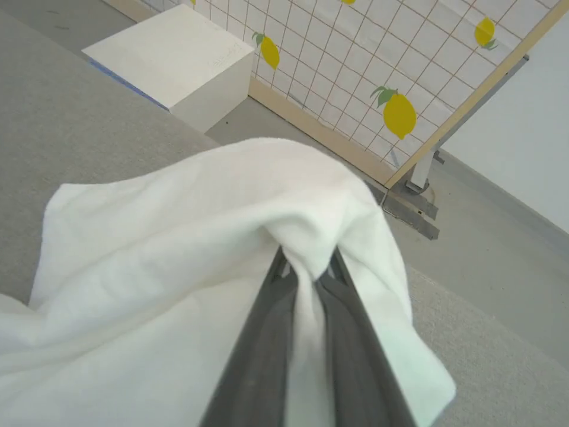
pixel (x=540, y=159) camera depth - 71.9 centimeters.
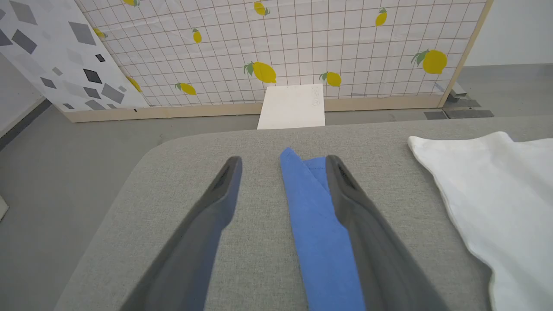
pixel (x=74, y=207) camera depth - 80.6 centimeters.
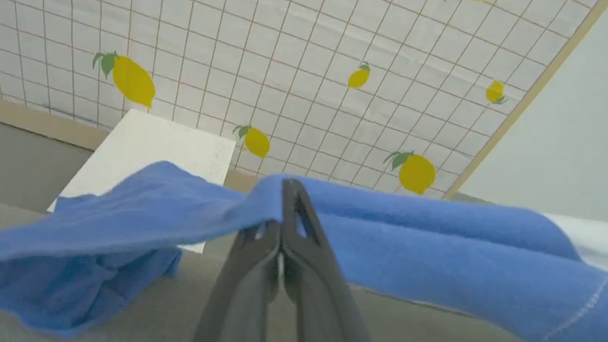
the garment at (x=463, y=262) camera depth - 13.4 centimeters.
